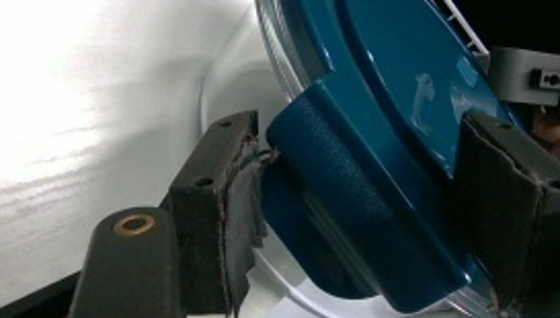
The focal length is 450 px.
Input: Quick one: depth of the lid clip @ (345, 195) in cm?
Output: Roughly 10.1 cm.
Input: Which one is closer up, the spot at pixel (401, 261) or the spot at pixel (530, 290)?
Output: The spot at pixel (530, 290) is nearer the lens.
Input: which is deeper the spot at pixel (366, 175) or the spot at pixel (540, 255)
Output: Probably the spot at pixel (366, 175).
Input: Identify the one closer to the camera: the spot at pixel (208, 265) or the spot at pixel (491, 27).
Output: The spot at pixel (208, 265).
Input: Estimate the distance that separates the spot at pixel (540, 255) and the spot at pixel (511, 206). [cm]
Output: ~1.0 cm
